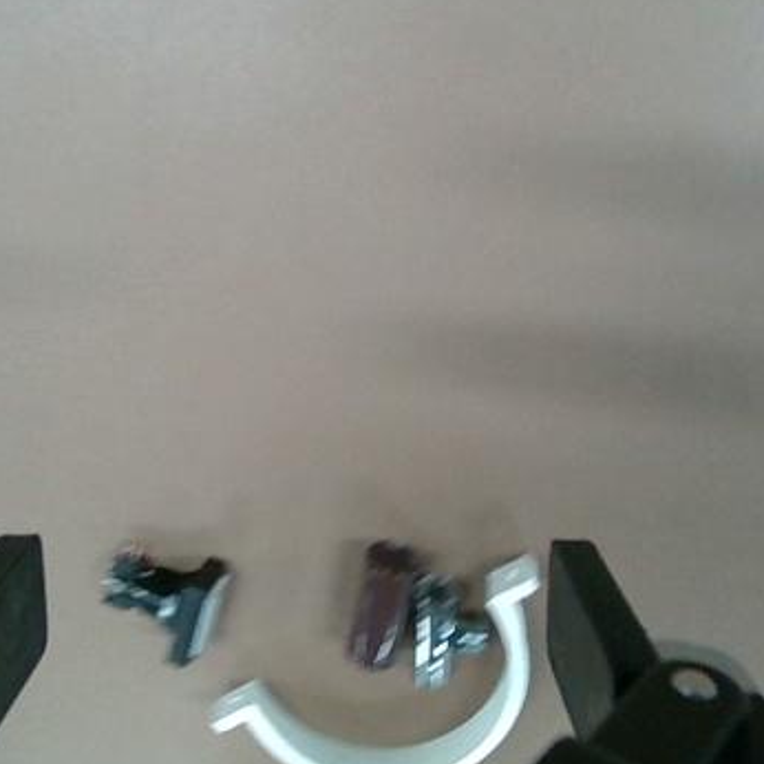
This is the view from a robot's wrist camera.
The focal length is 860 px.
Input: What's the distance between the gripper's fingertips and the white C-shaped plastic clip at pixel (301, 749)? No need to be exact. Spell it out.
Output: Thirty-eight centimetres
